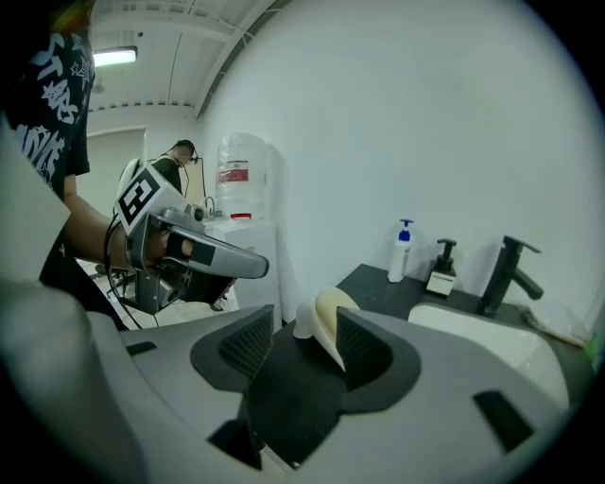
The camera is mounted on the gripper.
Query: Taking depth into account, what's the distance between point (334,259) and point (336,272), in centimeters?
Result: about 5.7 centimeters
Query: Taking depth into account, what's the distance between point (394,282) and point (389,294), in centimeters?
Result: about 5.7 centimeters
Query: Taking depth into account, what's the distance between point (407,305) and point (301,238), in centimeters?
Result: about 49.1 centimeters
